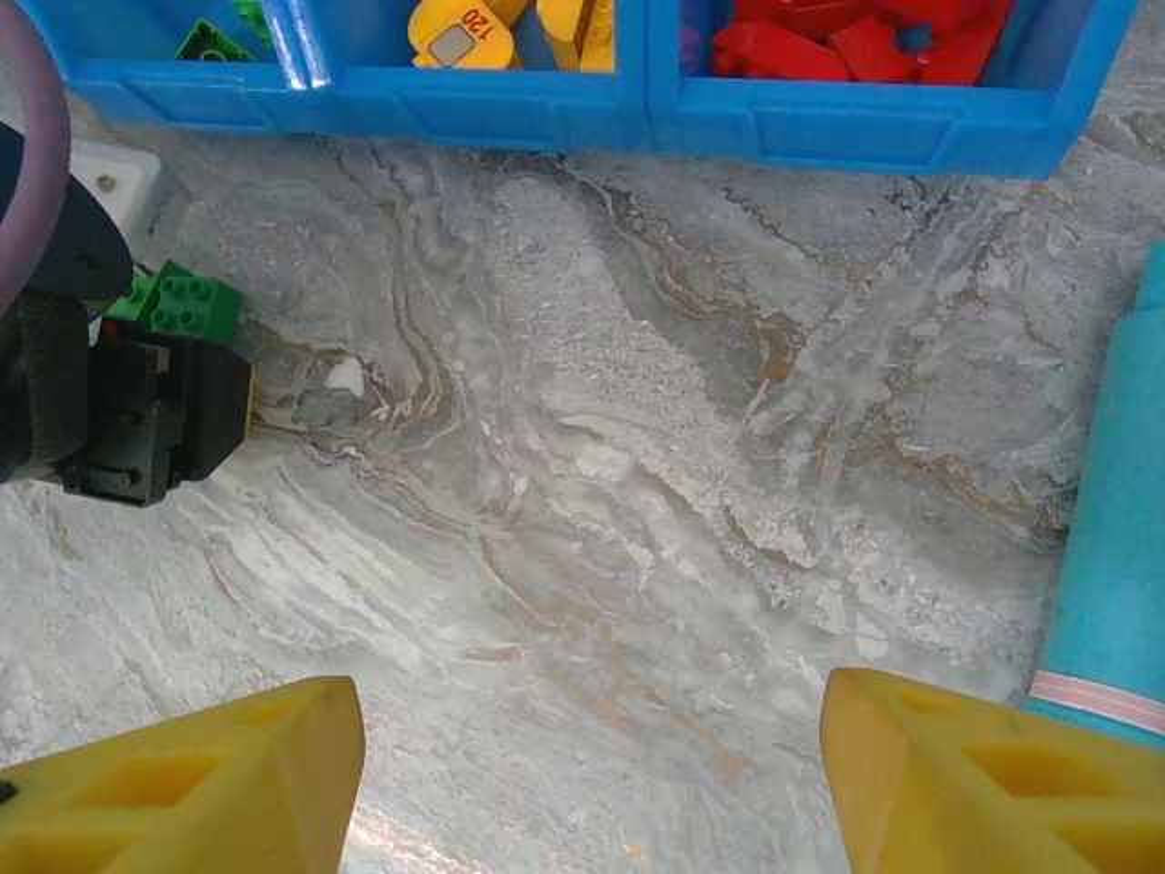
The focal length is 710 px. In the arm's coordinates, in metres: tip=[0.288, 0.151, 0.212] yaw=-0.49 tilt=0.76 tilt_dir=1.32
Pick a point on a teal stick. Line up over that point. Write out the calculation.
Teal stick: pixel (1114, 547)
Where the gripper would land: (699, 667)
Gap right in the image ≈ 0.138 m
Gap up in the image ≈ 0.036 m
Image right, in the arm's axes = (cos(yaw), sin(yaw)) = (cos(-0.49), sin(-0.49)) = (0.882, -0.471)
Image up, in the arm's axes = (-sin(yaw), cos(yaw)) = (0.471, 0.882)
Move = gap right × image right + gap up × image up = 0.138 × (0.882, -0.471) + 0.036 × (0.471, 0.882) = (0.139, -0.033) m
New position = tip + move = (0.288, 0.151) + (0.139, -0.033) = (0.427, 0.118) m
Distance to move = √(0.139² + (-0.033)²) = 0.143 m
Lined up before the move (within 0.02 m)? 0.143 ≥ 0.02, so no
